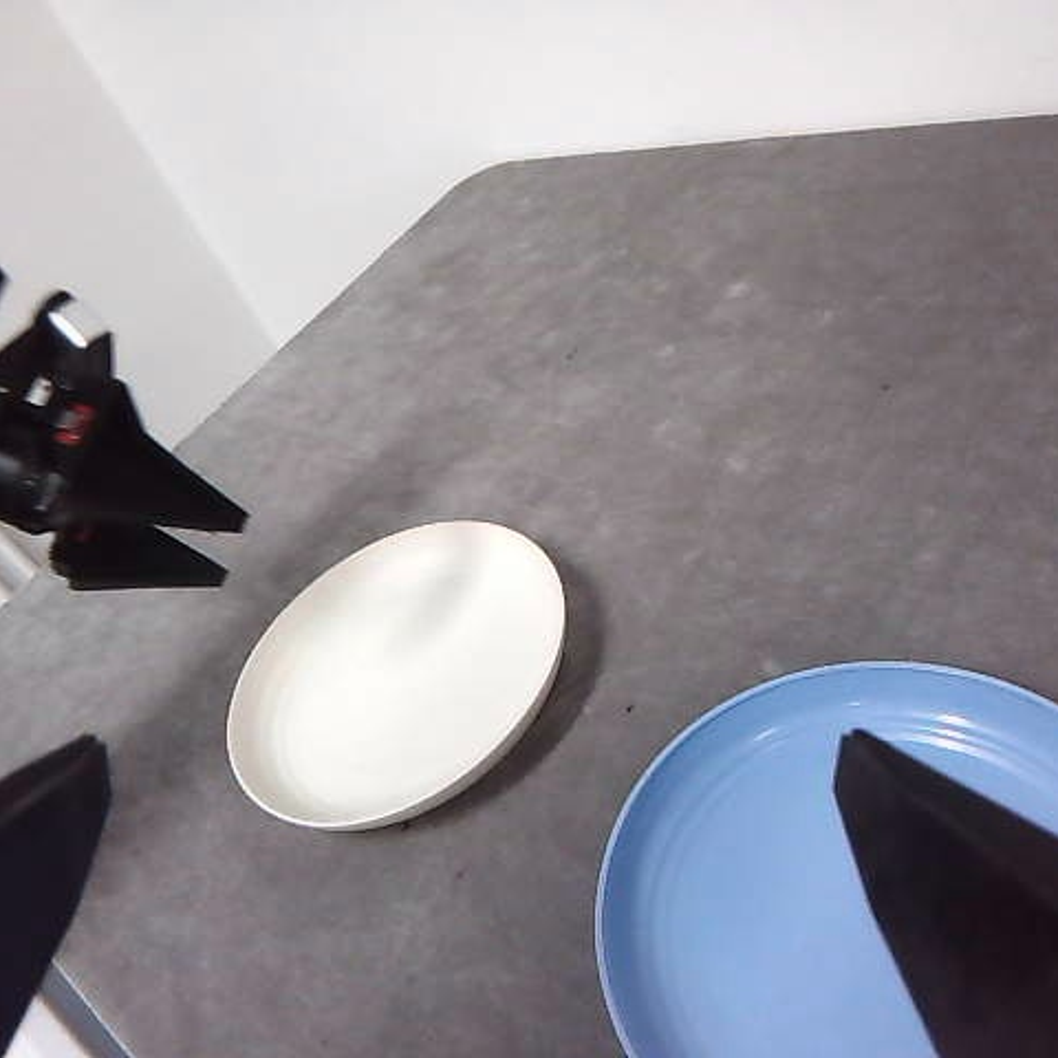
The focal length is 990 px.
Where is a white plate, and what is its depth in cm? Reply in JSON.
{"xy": [402, 673], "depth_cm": 55.3}
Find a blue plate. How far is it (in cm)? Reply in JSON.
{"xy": [741, 946], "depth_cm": 37.0}
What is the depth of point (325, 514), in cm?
70.2
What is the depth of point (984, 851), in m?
0.091
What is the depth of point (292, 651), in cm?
58.8
